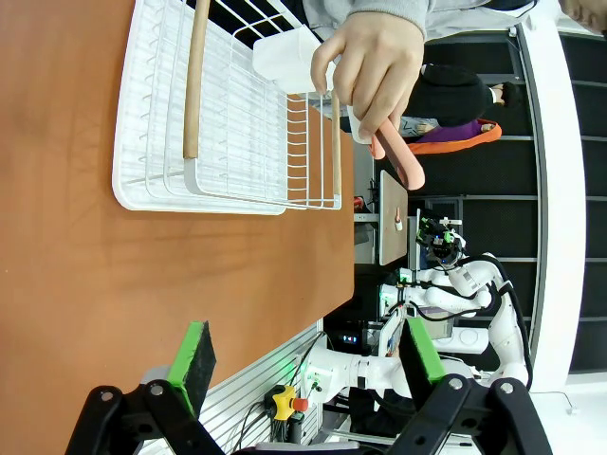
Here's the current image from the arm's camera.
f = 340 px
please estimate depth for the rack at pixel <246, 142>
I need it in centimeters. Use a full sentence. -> The rack at pixel <246, 142> sits 61.3cm from the camera.
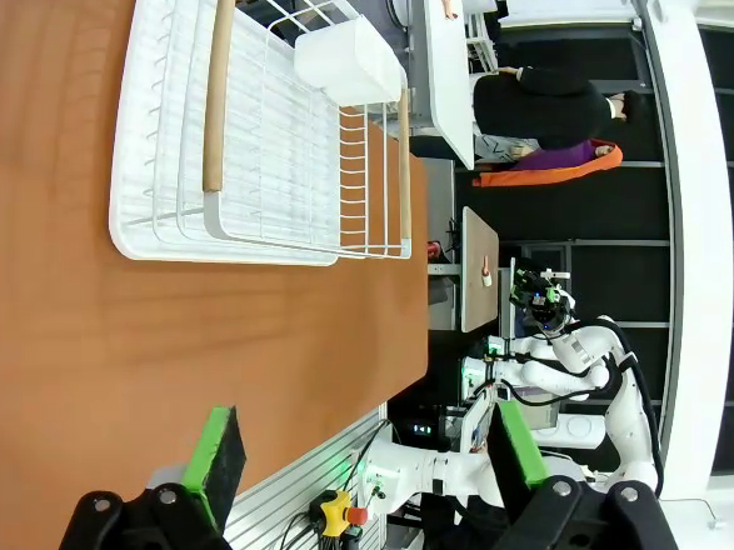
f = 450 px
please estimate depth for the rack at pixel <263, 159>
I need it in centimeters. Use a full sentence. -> The rack at pixel <263, 159> sits 56.7cm from the camera.
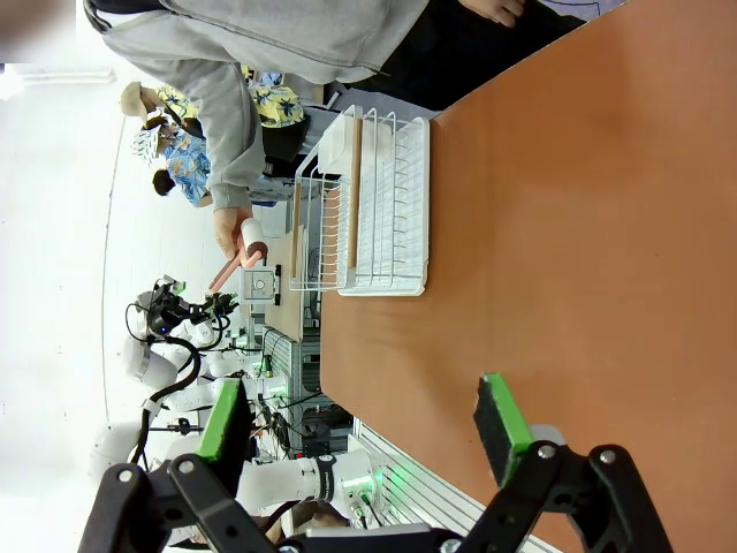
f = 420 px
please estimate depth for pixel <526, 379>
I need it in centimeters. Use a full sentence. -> Pixel <526, 379> sits 47.9cm from the camera.
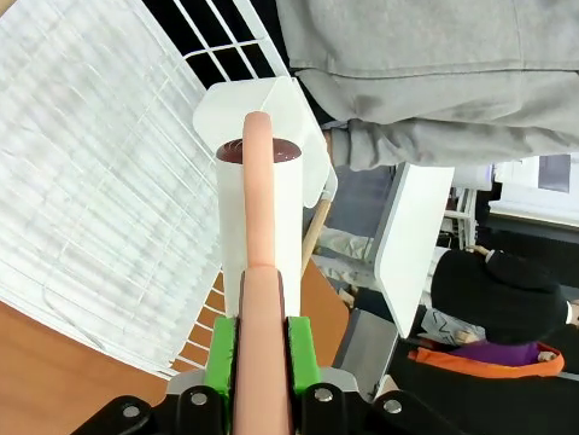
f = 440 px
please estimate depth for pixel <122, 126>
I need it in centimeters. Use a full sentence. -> Pixel <122, 126> sits 42.7cm from the camera.
